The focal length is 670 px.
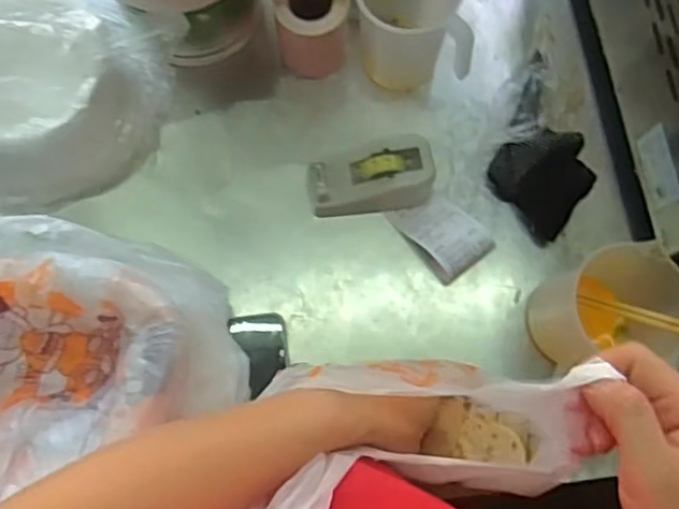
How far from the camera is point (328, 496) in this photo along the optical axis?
14.66 inches

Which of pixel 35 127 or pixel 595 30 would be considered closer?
pixel 35 127

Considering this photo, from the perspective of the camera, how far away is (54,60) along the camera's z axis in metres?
0.526

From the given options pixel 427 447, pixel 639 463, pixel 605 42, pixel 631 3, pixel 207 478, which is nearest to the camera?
pixel 639 463

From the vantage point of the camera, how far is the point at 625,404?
0.296 metres

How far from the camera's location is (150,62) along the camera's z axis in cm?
66.1

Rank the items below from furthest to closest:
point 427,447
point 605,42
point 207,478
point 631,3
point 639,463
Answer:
point 605,42, point 631,3, point 427,447, point 207,478, point 639,463

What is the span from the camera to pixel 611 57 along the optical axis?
0.643m

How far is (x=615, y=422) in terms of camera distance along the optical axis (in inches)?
11.72

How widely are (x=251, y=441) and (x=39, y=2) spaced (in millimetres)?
416

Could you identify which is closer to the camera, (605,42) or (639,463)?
(639,463)

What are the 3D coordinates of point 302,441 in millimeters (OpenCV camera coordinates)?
(-22, 108, 398)

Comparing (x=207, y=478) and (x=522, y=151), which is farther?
(x=522, y=151)

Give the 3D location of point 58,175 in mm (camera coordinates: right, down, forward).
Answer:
(-267, -75, 633)

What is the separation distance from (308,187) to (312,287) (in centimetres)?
9.7

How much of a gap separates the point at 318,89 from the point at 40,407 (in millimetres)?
386

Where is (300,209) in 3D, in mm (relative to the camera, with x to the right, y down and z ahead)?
(-38, -44, 651)

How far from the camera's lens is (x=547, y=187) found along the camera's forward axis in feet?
2.020

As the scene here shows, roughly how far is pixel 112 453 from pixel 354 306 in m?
0.328

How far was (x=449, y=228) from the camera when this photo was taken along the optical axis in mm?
624

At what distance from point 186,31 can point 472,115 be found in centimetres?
28.2

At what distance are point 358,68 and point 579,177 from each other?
0.792 feet

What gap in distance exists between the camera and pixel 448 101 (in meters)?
0.663
